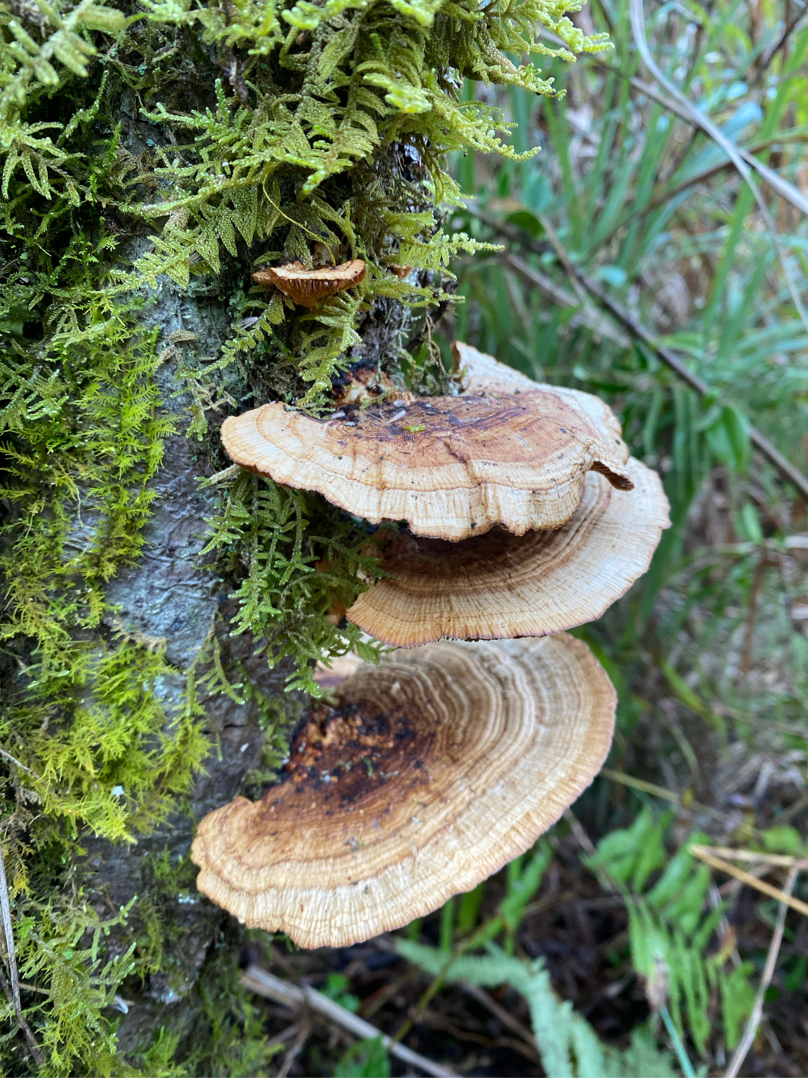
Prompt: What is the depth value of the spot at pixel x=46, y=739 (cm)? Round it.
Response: About 14 centimetres from the camera.

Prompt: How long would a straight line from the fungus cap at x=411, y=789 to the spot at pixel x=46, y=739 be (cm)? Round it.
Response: My estimate is 7 centimetres.

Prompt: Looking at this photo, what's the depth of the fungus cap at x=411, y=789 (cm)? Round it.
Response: Roughly 15 centimetres from the viewpoint.

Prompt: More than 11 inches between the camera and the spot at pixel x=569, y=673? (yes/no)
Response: no

